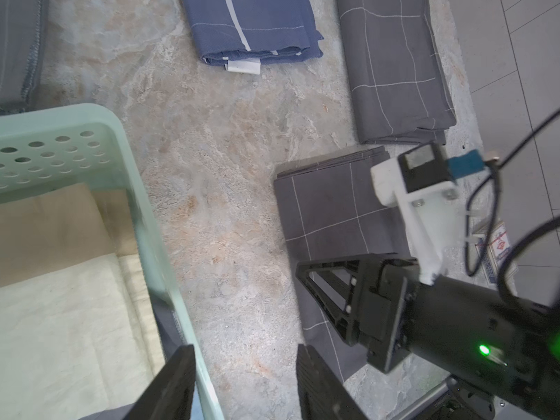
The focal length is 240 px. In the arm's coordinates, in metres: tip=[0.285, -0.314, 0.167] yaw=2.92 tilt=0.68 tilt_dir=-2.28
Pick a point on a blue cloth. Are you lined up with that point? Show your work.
Blue cloth: at (276, 23)
Spot straight below the gripper: (198, 286)
Gap right in the image ≈ 0.084 m
Gap up in the image ≈ 0.284 m
Image right, in the arm's axes = (cos(yaw), sin(yaw)) = (cos(2.92), sin(2.92)) = (-0.976, 0.220)
Image up, in the arm's axes = (-sin(yaw), cos(yaw)) = (-0.220, -0.976)
Move = gap right × image right + gap up × image up = 0.084 × (-0.976, 0.220) + 0.284 × (-0.220, -0.976) = (-0.144, -0.259) m
Goal = tip + move = (0.285, -0.314) + (-0.144, -0.259) = (0.141, -0.573) m
Length of the move = √((-0.144)² + (-0.259)²) = 0.296 m
Lined up (within 0.02 m)? 0.296 ≥ 0.02, so no
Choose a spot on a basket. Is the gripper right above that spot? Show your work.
Basket: at (10, 158)
Spot straight below the gripper: (198, 286)
Gap right in the image ≈ -0.128 m
Gap up in the image ≈ 0.092 m
Image right, in the arm's axes = (cos(yaw), sin(yaw)) = (cos(2.92), sin(2.92)) = (-0.976, 0.220)
Image up, in the arm's axes = (-sin(yaw), cos(yaw)) = (-0.220, -0.976)
Move = gap right × image right + gap up × image up = -0.128 × (-0.976, 0.220) + 0.092 × (-0.220, -0.976) = (0.105, -0.118) m
Goal = tip + move = (0.285, -0.314) + (0.105, -0.118) = (0.390, -0.432) m
Length of the move = √(0.105² + (-0.118)²) = 0.158 m
Lined up (within 0.02 m)? 0.158 ≥ 0.02, so no
